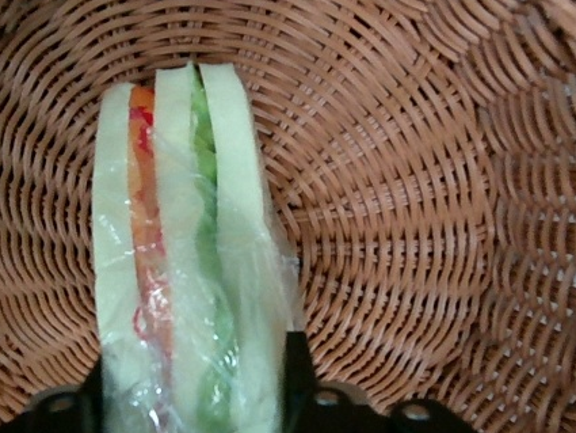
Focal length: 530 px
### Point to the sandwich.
(189, 259)

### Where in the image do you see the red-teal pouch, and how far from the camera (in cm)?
This image doesn't seem to have a red-teal pouch in it.

